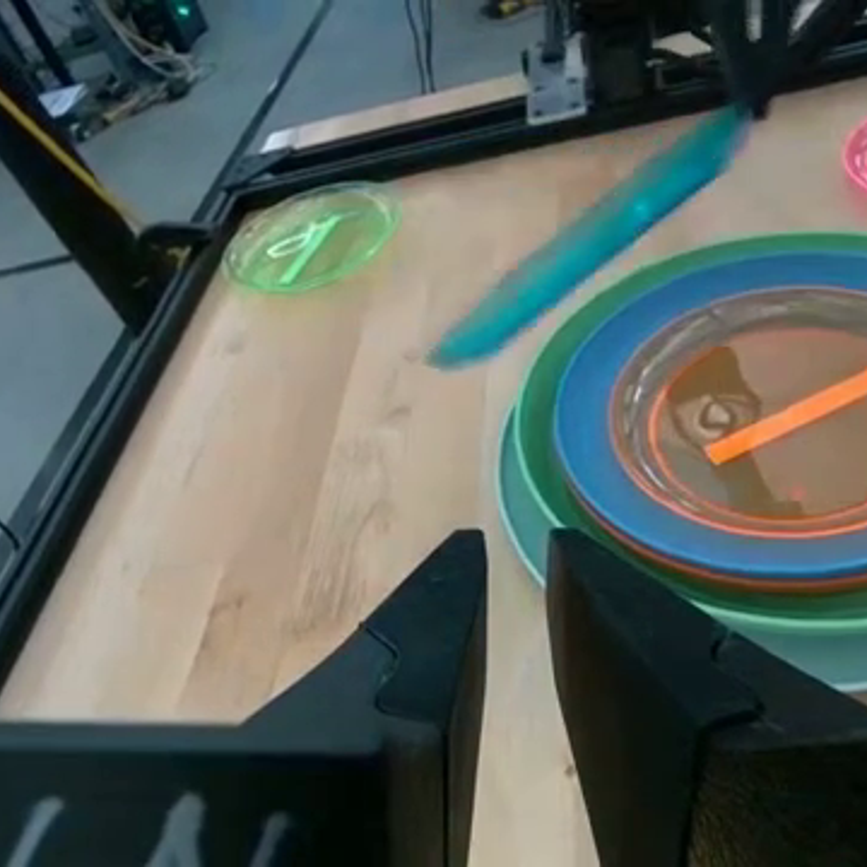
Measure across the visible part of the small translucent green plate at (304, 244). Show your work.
Physical size ≈ 15.1 cm
Edges: (230, 272), (396, 206)
Apparent size = √((396 - 230)² + (272 - 206)²) = 179 px
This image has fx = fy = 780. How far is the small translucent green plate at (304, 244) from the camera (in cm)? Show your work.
Depth = focal length · physical size / apparent size = 780 · 15.1 / 179 = 65.8 cm
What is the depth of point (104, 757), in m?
0.04
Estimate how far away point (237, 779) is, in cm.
3.4
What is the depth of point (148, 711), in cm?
36.6
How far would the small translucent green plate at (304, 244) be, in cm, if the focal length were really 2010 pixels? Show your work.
Depth = focal length · physical size / apparent size = 2010 · 15.1 / 179 = 169.6 cm
